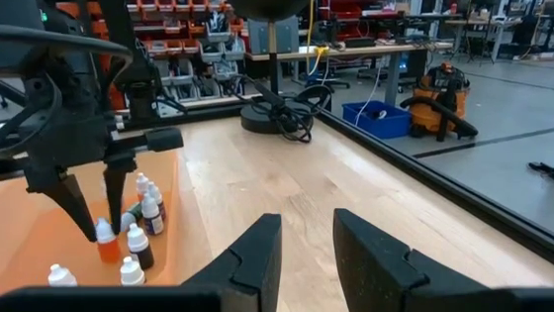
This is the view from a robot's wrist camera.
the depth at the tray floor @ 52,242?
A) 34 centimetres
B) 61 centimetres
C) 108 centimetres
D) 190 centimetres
A)
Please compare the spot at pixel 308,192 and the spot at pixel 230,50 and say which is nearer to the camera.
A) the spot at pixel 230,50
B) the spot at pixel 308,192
B)
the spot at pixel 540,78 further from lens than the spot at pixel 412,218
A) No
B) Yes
B)
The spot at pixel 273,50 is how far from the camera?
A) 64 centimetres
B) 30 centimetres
A)
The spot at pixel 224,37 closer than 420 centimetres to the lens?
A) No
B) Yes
B)
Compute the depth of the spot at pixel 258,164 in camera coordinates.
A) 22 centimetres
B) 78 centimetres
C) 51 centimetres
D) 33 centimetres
C)
